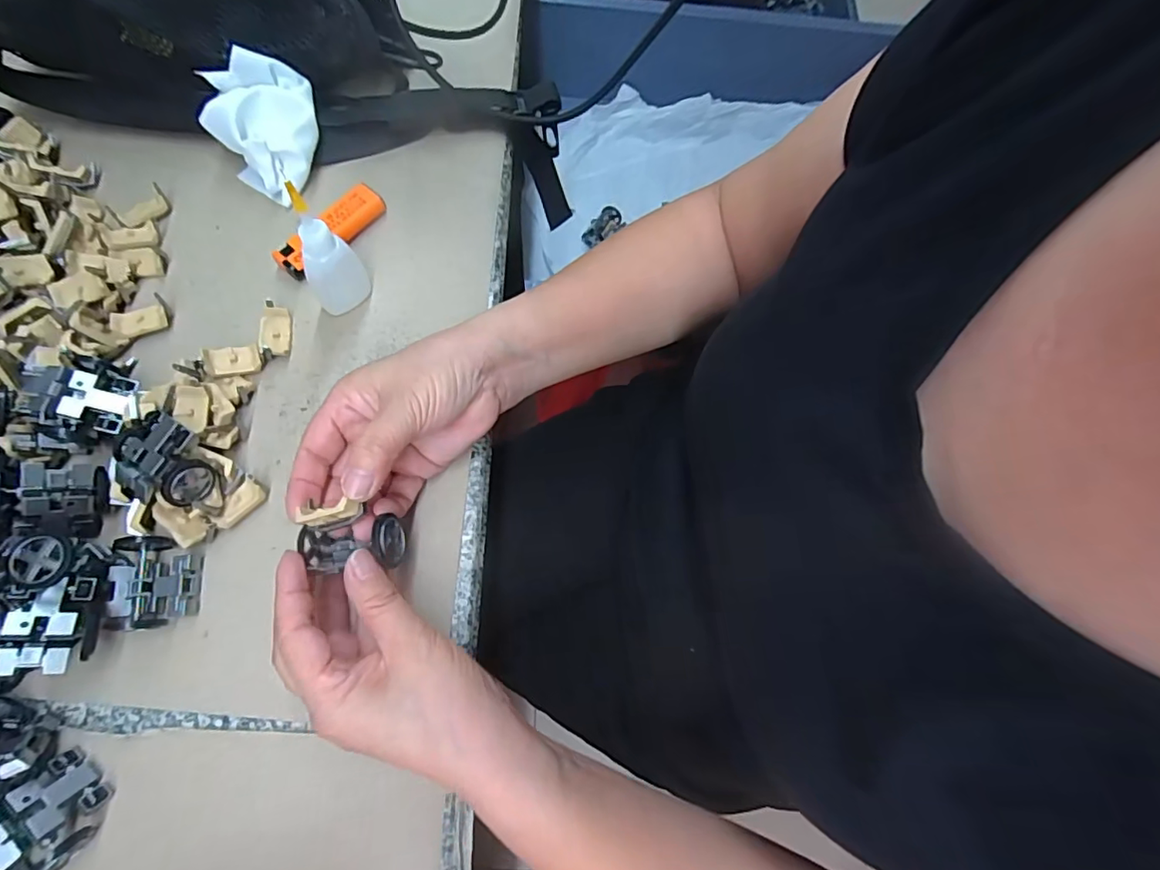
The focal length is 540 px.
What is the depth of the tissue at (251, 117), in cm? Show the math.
Edge pixels: (259, 53), (259, 193)
Real size ≈ 9.5 cm
Apparent size = 193 - 53 = 140 px
Depth = focal length * real size / apparent size = 540 * 9.5 / 140 = 36.6 cm
